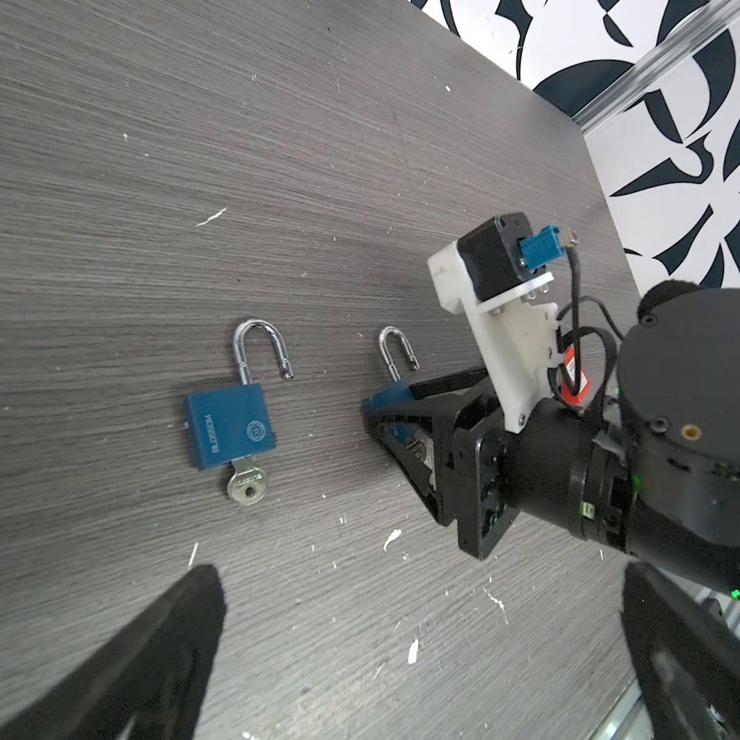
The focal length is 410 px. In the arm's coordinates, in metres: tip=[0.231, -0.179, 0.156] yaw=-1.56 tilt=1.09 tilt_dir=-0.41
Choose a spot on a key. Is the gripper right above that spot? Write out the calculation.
Key: at (246, 491)
Going straight down, the gripper lands at: (220, 589)
Error right in the picture ≈ 0.003 m
Error up in the picture ≈ 0.042 m
Picture right, in the arm's axes = (cos(yaw), sin(yaw)) = (cos(-1.56), sin(-1.56)) = (0.011, -1.000)
Picture up, in the arm's axes = (-sin(yaw), cos(yaw)) = (1.000, 0.011)
Move = error right × picture right + error up × picture up = 0.003 × (0.011, -1.000) + 0.042 × (1.000, 0.011) = (0.042, -0.003) m
New position = tip + move = (0.231, -0.179) + (0.042, -0.003) = (0.273, -0.182) m
Distance to move = √(0.042² + (-0.003)²) = 0.042 m
Lined up (within 0.02 m)? 0.042 ≥ 0.02, so no
